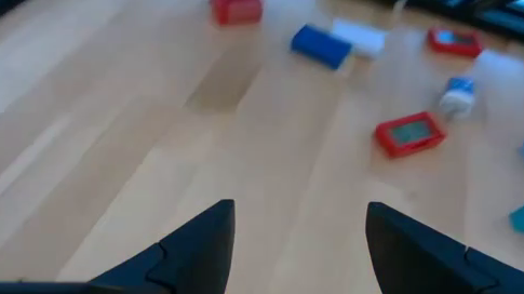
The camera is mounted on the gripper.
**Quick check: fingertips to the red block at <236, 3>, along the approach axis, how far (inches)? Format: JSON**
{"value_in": 13.7}

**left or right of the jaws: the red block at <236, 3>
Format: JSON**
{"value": "left"}

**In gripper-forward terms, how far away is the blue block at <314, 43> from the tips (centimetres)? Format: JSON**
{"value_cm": 32.6}

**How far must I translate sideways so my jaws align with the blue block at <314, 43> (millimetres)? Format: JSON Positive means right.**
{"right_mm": 44}

